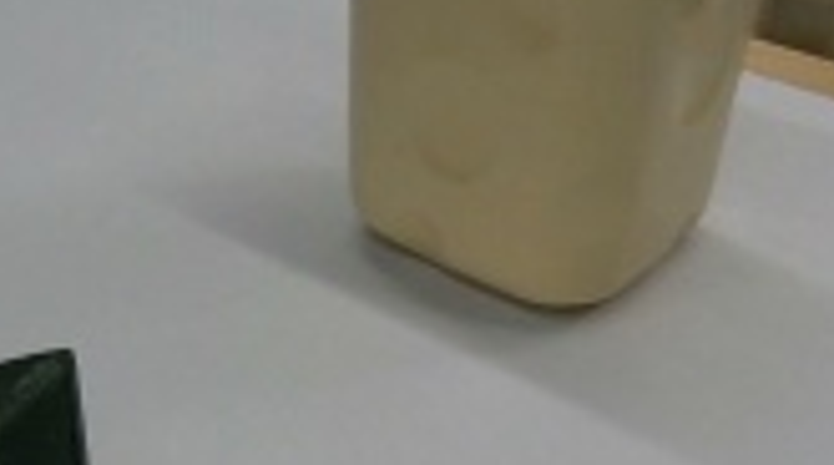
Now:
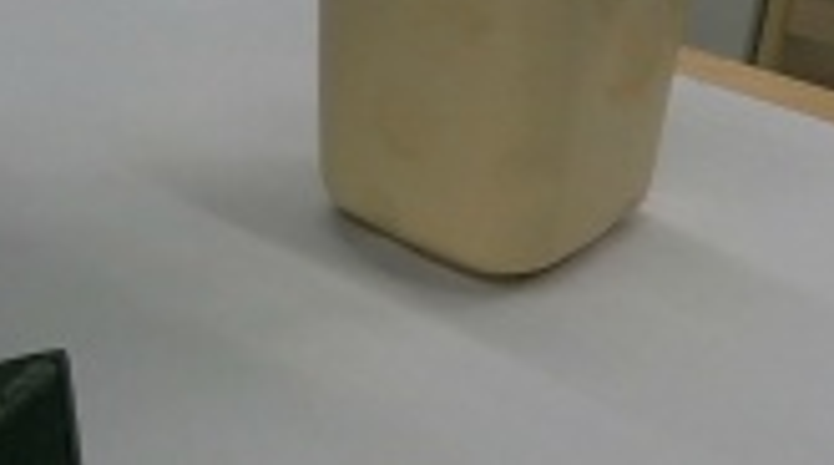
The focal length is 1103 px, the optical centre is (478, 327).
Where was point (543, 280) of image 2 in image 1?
[602, 310]
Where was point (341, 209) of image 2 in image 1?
[373, 230]
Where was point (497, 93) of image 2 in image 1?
[563, 113]
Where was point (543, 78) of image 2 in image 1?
[615, 95]
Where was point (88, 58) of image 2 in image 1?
[76, 53]
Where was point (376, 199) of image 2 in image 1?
[416, 223]
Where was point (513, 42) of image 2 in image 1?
[582, 57]
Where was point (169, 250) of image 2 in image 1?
[187, 284]
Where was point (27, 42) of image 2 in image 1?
[8, 36]
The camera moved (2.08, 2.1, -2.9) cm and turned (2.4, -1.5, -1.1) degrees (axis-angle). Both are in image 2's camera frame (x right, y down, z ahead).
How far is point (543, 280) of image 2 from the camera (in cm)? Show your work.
Match in image 1: (602, 310)
Lens distortion: small
With the camera's turn undone = (602, 310) rotated by (-2.4, 1.5, 1.1) degrees = (631, 359)
Shift in x = 631 - 543 = 88 px
Pixels from centre = 631 - 478 = 153 px
Depth = (focal length * move right - pixels from centre * move ahead) / shift = (1103 * 2.08 - 153 * (-2.9)) / 88 = (2294.24 - (-443.7)) / 88 = 2737.94 / 88 = 31.1 cm
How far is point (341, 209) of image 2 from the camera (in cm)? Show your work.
Match in image 1: (373, 230)
Lens distortion: small
With the camera's turn undone = (373, 230) rotated by (-2.4, 1.5, 1.1) degrees = (404, 275)
Shift in y = 275 - 209 = 66 px
Pixels from centre = 275 - 327 = -52 px
Depth = (focal length * move down - pixels from centre * move ahead) / shift = (1103 * 2.1 - (-52) * (-2.9)) / 66 = (2316.3 - 150.8) / 66 = 2165.5 / 66 = 32.8 cm
